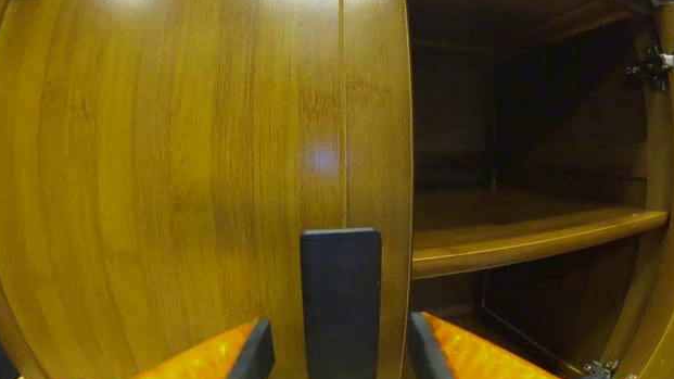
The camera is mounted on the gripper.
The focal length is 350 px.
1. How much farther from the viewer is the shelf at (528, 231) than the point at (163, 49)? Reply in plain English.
My estimate is 9 centimeters.
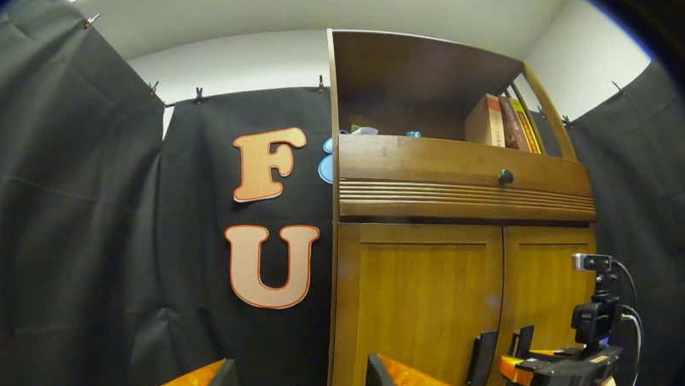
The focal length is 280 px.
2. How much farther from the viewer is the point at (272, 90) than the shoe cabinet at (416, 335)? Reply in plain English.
My estimate is 82 centimeters.
